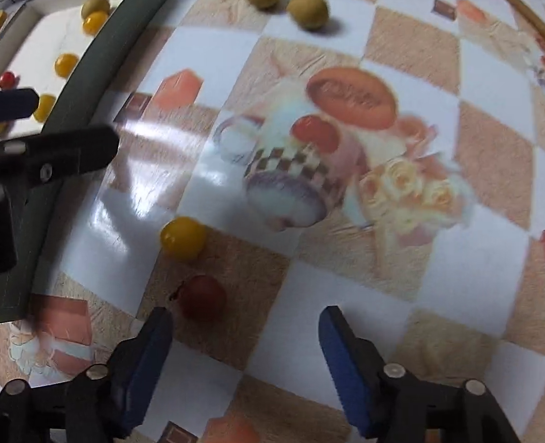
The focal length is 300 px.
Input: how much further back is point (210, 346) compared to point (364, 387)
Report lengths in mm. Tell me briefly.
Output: It's 71 millimetres farther away.
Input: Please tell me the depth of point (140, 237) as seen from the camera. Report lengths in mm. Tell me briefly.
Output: It's 154 millimetres away.
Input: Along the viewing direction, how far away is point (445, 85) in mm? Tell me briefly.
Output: Maybe 153 millimetres.
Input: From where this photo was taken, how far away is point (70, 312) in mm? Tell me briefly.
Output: Roughly 150 millimetres from the viewpoint.
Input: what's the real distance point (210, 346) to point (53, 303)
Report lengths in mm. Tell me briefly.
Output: About 113 millimetres.
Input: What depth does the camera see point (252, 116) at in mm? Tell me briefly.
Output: Close to 159 millimetres.
